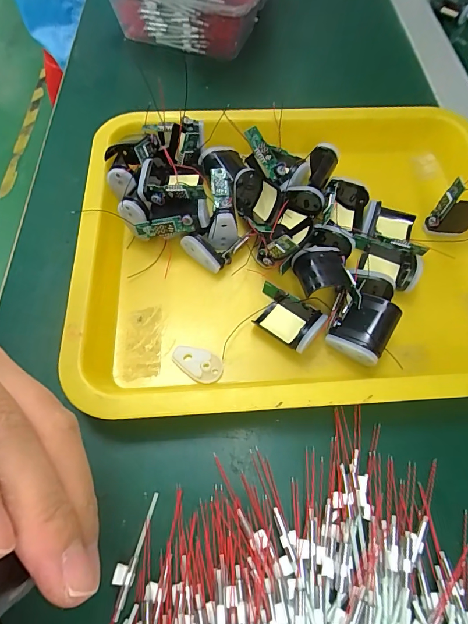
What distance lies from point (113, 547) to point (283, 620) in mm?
96

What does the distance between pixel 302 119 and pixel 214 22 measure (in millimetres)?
157

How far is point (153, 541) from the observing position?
0.675ft

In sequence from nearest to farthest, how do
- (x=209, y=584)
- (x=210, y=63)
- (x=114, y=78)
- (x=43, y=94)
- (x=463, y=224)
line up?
(x=209, y=584) < (x=463, y=224) < (x=114, y=78) < (x=210, y=63) < (x=43, y=94)

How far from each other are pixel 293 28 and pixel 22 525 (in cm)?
80.4

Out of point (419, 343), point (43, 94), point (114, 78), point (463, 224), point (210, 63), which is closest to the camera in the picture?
point (419, 343)

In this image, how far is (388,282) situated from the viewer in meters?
0.268

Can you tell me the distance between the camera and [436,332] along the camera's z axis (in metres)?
0.273

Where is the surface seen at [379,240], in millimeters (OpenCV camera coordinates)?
(114, -56, 290)

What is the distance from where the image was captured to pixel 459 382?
22.2 cm

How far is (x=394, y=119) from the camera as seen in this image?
0.331m

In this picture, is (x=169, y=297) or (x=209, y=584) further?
(x=169, y=297)

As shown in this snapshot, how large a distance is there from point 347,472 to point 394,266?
16.1cm

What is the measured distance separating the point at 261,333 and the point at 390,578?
0.515ft

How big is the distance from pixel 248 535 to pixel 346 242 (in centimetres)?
20.7

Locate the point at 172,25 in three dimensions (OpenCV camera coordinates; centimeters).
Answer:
(-6.7, -30.9, 40.1)

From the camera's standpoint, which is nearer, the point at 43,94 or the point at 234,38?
the point at 234,38

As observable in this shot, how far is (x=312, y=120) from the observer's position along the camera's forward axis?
13.05 inches

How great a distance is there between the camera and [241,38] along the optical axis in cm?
40.3

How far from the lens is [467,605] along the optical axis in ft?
0.637

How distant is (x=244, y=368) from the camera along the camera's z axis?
25.4 centimetres

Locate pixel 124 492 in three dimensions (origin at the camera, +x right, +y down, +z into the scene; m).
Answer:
(-0.064, 0.106, 0.218)

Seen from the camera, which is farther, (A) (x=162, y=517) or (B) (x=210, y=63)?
(B) (x=210, y=63)
